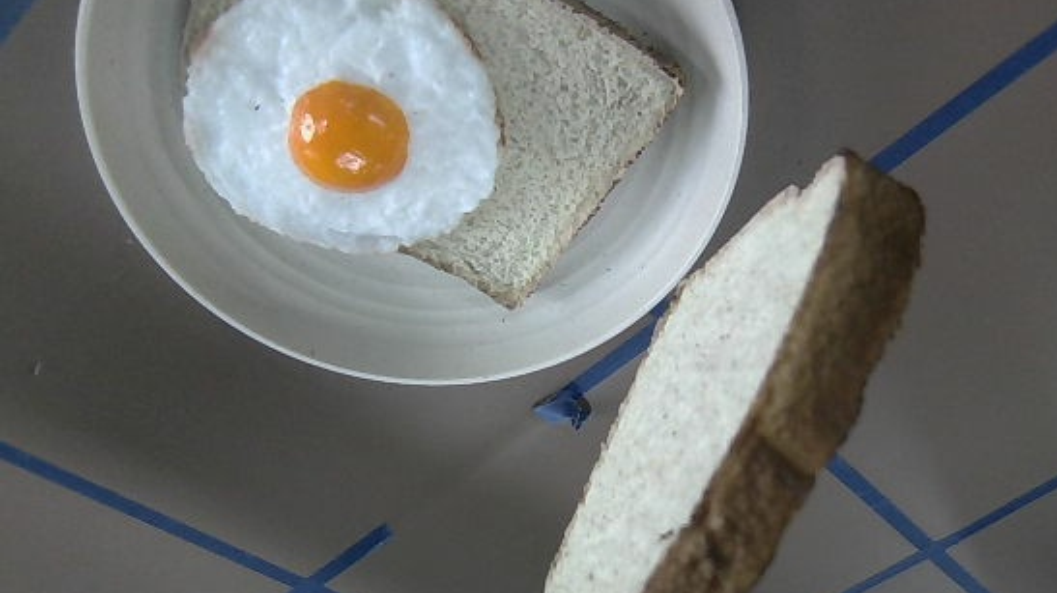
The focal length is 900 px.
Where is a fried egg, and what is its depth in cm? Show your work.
Pixel: (341, 116)
Opposite edges: (187, 89), (500, 137)
Span in the image = sqrt((500 - 187)^2 + (137 - 89)^2) = 317 px
Actual span: about 9.1 cm
Distance = focal length * actual span / span in the image = 900 * 9.1 / 317 = 25.8 cm
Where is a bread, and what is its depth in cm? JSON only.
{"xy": [741, 406], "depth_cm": 13.3}
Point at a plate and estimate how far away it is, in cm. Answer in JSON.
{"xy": [389, 319], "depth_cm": 33.5}
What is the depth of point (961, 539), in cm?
50.6
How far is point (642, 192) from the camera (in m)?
0.317
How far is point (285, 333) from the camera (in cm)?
32.0
